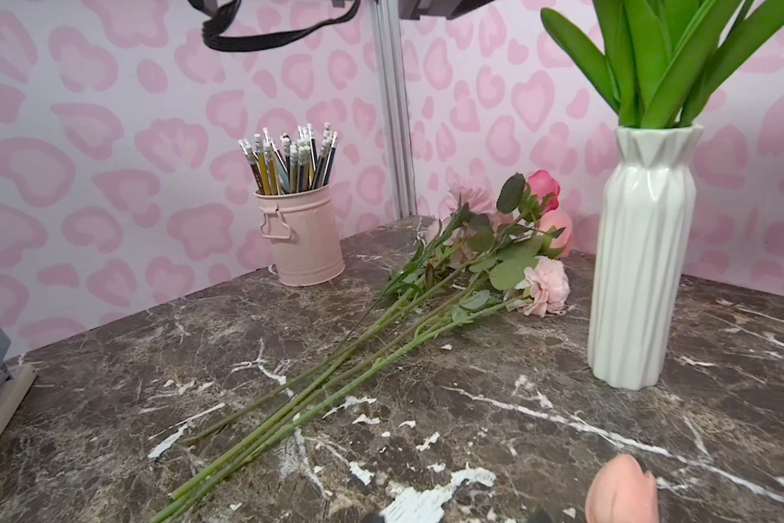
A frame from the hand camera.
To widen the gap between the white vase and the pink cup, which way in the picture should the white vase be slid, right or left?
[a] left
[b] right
[b] right
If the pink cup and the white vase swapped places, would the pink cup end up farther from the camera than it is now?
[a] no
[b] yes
[a] no
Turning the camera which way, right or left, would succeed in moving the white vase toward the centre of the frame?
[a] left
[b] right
[b] right
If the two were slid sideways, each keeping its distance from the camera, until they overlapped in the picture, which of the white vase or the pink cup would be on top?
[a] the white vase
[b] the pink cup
[a] the white vase
